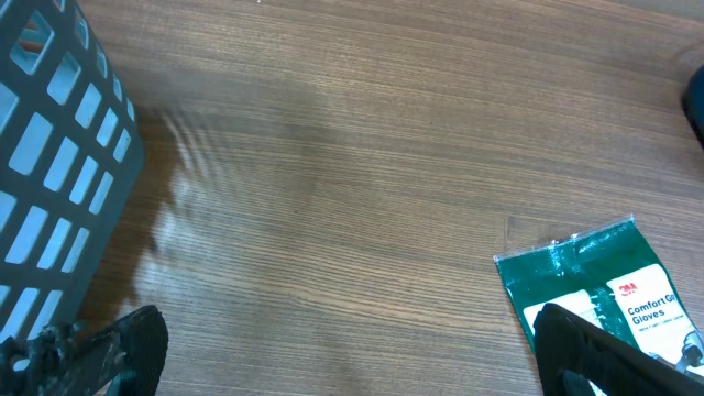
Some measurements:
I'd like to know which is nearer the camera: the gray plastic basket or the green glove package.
the gray plastic basket
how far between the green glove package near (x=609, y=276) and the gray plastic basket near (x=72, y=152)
14.5 inches
